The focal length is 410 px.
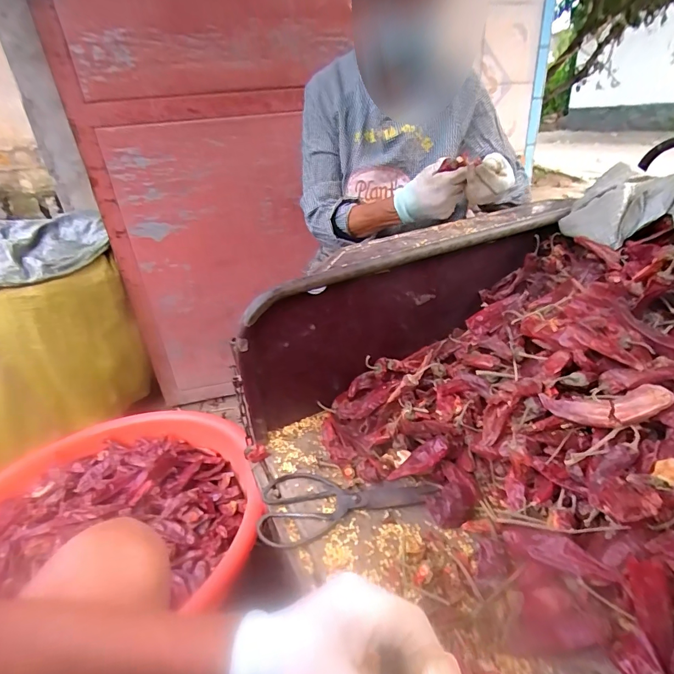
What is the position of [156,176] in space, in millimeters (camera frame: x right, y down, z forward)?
(-445, -395, 1002)

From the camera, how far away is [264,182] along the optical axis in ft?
3.581

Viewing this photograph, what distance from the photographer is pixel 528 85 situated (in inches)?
69.78

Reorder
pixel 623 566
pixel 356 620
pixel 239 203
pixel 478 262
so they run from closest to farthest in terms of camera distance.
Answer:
pixel 356 620, pixel 623 566, pixel 478 262, pixel 239 203

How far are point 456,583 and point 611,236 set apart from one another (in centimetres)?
47.9

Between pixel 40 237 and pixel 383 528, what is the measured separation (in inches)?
44.58

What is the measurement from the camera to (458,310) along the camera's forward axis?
65.3cm

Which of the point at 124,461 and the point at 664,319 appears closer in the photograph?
the point at 664,319

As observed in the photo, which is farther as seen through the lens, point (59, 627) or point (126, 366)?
point (126, 366)

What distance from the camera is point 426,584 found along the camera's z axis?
375mm

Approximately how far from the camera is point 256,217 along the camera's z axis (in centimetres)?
111.9

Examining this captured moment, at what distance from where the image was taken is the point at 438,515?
445 millimetres

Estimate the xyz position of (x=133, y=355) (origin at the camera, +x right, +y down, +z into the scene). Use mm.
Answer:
(-576, 52, 1149)

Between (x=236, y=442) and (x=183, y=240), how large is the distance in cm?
56.4

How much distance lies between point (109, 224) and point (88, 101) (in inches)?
10.70

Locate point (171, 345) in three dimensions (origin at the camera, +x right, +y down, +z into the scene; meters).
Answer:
(-0.499, 0.026, 1.226)

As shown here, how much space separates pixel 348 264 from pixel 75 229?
958 millimetres

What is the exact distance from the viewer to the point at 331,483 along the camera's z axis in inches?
19.88

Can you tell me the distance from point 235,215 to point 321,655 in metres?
1.036

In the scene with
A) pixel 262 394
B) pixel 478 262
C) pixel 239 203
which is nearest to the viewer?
pixel 262 394

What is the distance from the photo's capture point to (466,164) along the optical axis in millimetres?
632

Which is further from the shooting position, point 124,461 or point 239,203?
point 239,203

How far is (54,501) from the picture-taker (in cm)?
78.8
